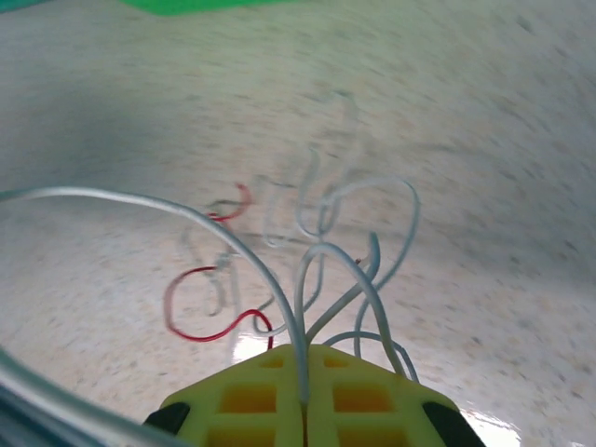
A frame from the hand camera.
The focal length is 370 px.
From the camera's viewpoint, the farther of the point at <480, 60> and the point at <98, 234> is the point at <98, 234>.
The estimated depth of the point at <41, 211> from the camera is 31.2 centimeters.
The point at <516, 343> sits 15.9 centimeters from the camera.
